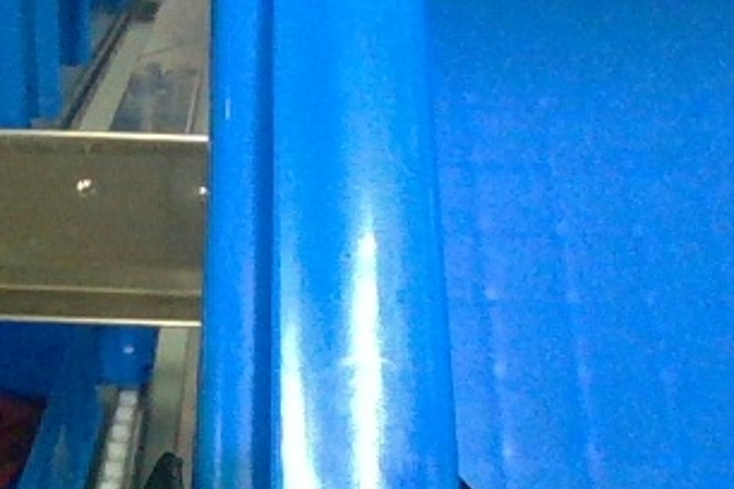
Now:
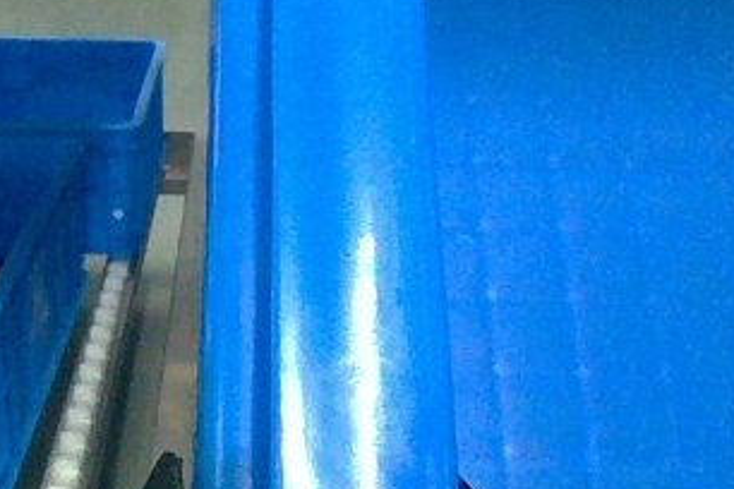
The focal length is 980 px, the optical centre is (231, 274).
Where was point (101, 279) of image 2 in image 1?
[114, 408]
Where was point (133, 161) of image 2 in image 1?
hidden
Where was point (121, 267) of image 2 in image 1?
[131, 395]
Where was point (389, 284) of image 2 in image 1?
moved
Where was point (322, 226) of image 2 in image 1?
moved
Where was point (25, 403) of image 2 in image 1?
out of view
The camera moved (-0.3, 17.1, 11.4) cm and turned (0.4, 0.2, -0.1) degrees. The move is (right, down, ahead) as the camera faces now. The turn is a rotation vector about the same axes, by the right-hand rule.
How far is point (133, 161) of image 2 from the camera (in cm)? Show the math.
Same point in image 1: hidden, so can't triangulate
Estimated depth: about 108.8 cm
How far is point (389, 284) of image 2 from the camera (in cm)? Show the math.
Same point in image 1: it moved, so can't triangulate
Estimated depth: about 8.7 cm
